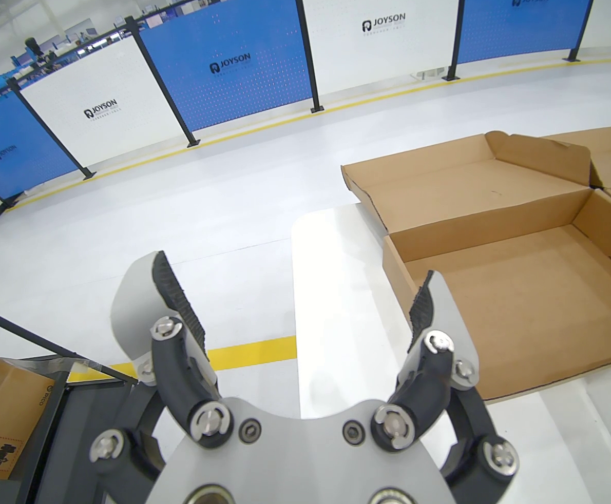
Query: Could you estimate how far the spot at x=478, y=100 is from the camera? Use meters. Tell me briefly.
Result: Estimated at 2.18 m.
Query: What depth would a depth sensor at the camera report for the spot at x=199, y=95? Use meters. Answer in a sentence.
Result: I'd say 2.45 m.
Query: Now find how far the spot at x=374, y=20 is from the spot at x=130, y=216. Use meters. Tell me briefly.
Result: Straight line: 2.71 m.
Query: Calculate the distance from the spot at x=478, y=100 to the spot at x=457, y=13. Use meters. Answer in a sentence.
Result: I get 0.86 m.
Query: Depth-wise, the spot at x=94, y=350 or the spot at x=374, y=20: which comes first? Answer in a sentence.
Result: The spot at x=94, y=350 is the nearer one.
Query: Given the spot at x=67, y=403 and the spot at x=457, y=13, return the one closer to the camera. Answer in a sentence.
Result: It's the spot at x=67, y=403.
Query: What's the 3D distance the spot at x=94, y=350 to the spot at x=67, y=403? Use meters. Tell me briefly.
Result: Straight line: 0.47 m.
